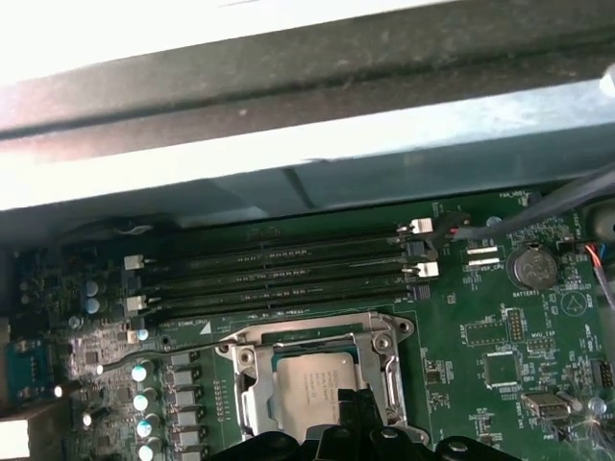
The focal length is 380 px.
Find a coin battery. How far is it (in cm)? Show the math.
Pixel: (532, 267)
Edge pixels: (531, 243), (531, 289)
Apparent size = 289 − 243 = 46 px
Actual size ≈ 2.2 cm
Distance = focal length × actual size ÷ apparent size = 380 × 2.2 ÷ 46 = 18.2 cm
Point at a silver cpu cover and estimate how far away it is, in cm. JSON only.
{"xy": [317, 332], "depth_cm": 19.6}
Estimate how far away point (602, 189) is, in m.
0.11
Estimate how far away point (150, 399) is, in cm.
19.9
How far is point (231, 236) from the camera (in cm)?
20.3
